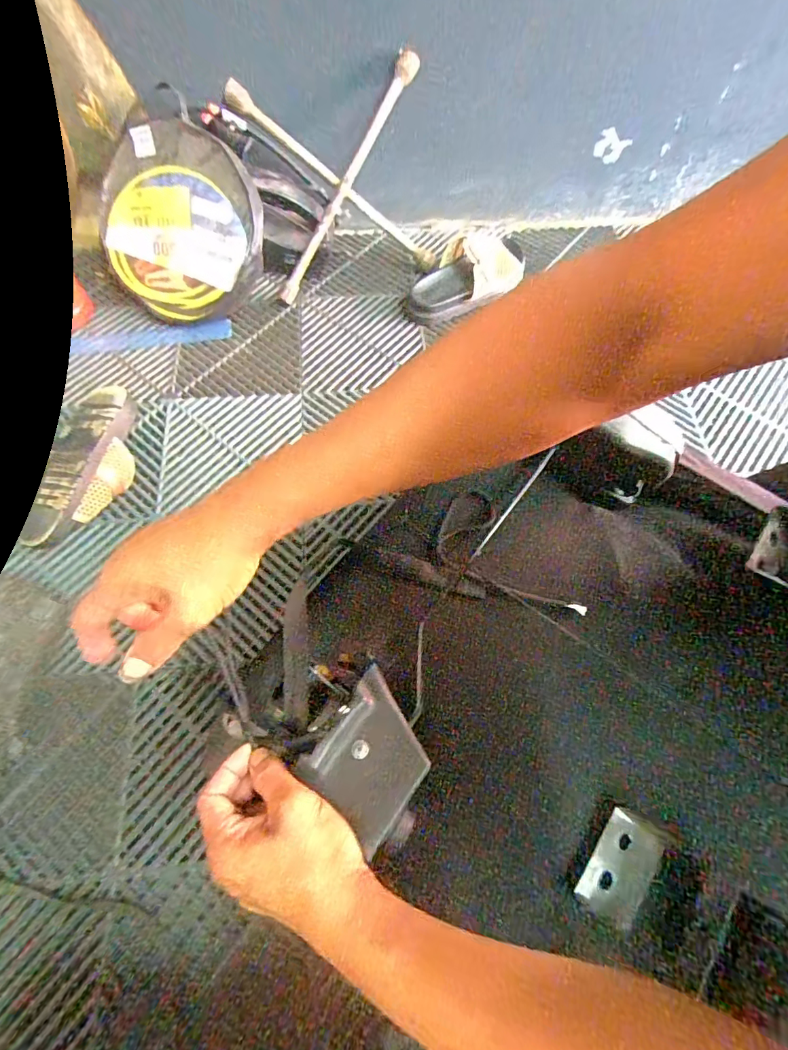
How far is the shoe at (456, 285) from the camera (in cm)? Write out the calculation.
Edges: (403, 309), (518, 243)
Actual span parallel to the image plane ≈ 22.5 cm
Span in the image = √((518 - 403)² + (309 - 243)²) = 133 px
Focal length ≈ 460 px
Distance = focal length · actual span / span in the image = 460 · 22.5 / 133 = 77.8 cm
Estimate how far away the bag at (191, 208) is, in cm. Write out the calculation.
Edges: (177, 118), (177, 324)
Actual span parallel to the image plane ≈ 32.1 cm
Span in the image = 324 - 118 = 206 px
Distance = focal length · actual span / span in the image = 460 · 32.1 / 206 = 71.7 cm
